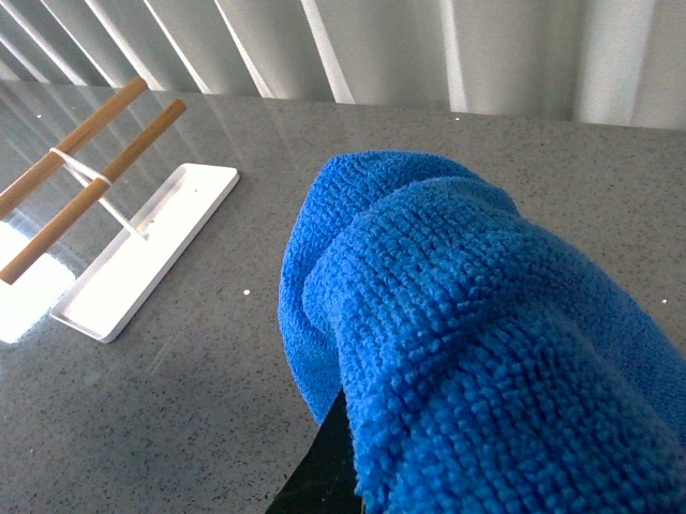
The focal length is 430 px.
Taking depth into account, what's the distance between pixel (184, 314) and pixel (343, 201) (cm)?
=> about 37.0 centimeters
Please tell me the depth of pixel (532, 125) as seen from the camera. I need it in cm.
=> about 43.6 centimeters
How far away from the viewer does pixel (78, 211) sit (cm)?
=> about 39.3 centimeters
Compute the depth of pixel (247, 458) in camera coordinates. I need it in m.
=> about 0.306 meters
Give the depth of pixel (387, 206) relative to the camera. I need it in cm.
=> about 7.4 centimeters
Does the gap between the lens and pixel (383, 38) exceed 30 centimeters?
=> yes
